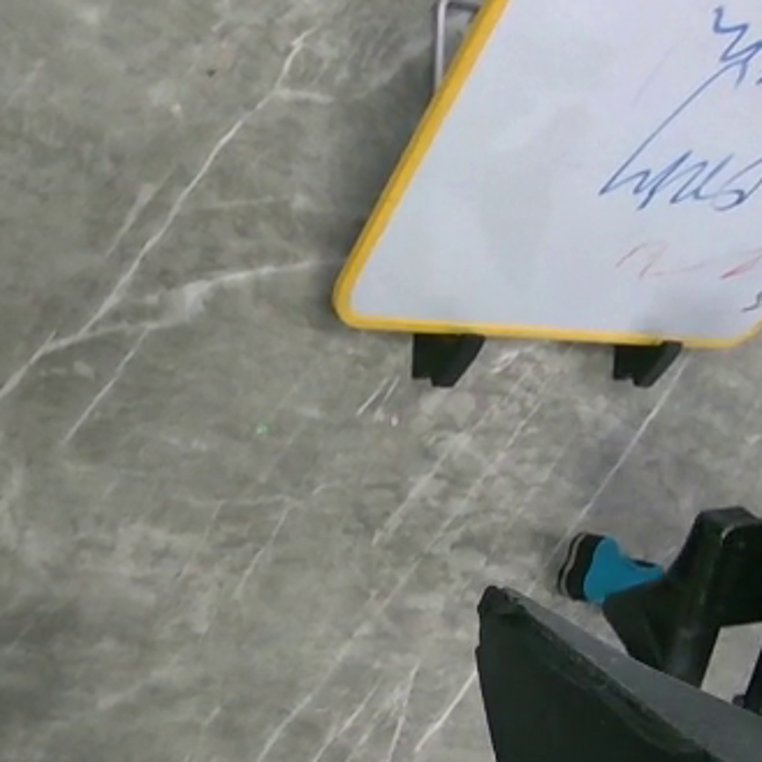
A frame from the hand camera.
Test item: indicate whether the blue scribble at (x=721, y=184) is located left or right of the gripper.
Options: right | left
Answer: right
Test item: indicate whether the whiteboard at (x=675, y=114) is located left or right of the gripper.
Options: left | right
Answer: right
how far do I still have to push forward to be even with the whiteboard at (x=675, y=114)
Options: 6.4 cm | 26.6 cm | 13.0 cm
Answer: 26.6 cm
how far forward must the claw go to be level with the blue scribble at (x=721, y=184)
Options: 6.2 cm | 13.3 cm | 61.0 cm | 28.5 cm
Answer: 28.5 cm
